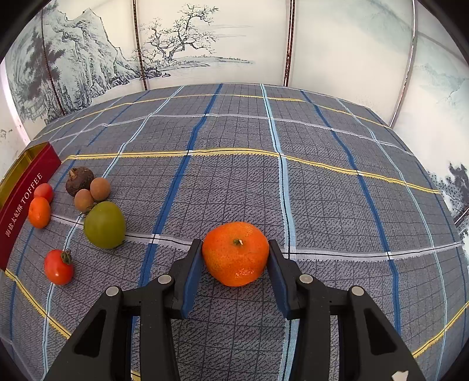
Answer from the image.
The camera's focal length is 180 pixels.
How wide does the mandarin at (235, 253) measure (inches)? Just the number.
1.5

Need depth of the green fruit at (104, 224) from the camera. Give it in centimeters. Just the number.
10.7

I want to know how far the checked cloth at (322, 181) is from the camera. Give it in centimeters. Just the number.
17.1

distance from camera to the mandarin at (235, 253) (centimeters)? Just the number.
9.2

